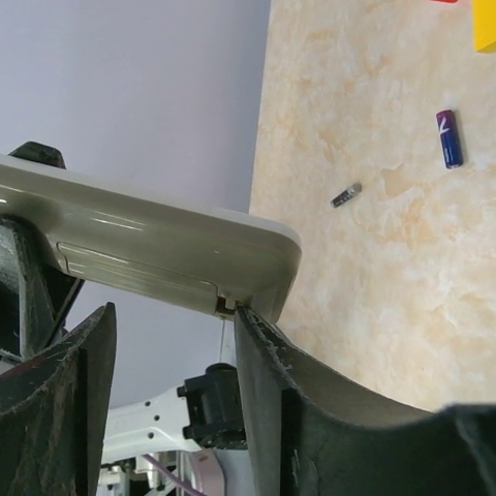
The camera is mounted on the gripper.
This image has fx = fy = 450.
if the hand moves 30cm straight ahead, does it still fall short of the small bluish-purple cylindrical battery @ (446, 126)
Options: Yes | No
No

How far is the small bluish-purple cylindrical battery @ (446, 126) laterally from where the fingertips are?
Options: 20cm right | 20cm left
20cm right

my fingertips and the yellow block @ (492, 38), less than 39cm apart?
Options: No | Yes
Yes

